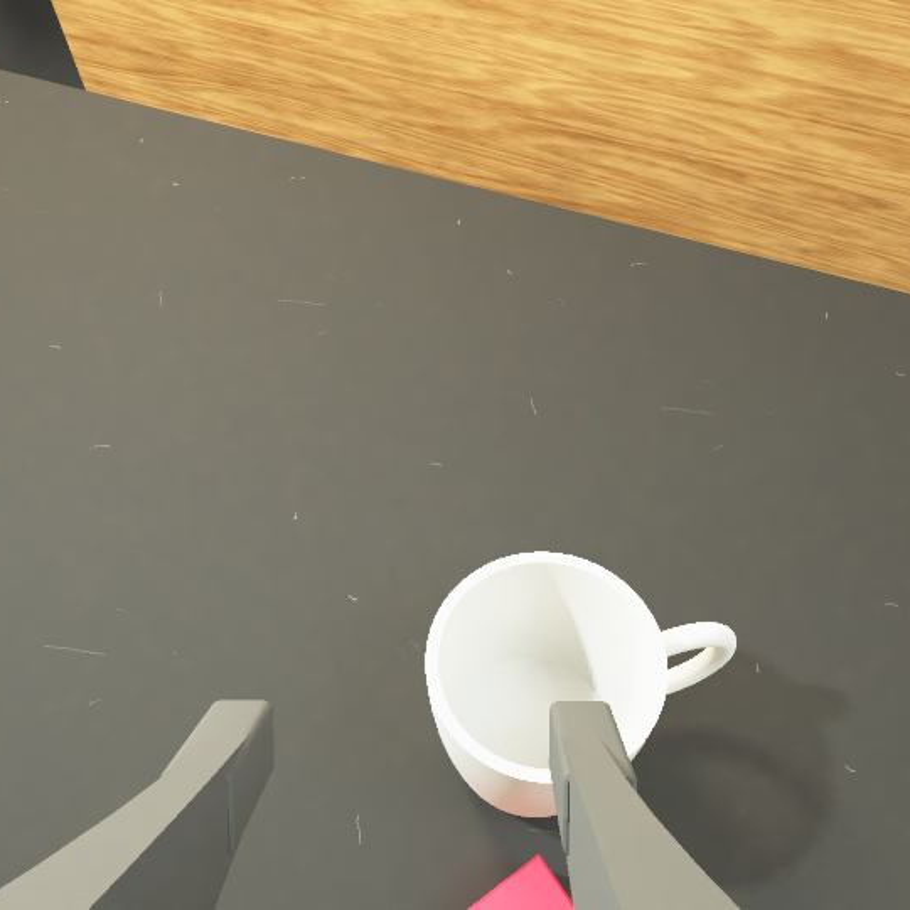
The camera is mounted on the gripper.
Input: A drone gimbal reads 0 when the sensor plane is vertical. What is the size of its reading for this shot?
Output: 55 deg
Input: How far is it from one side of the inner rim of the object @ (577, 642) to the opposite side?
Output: 0.082m
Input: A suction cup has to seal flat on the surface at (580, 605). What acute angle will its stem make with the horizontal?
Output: 4 deg
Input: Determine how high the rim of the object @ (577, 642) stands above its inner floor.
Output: 0.082m
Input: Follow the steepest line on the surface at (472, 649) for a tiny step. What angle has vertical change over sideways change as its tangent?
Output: 83 deg
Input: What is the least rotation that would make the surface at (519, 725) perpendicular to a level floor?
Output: 90 deg
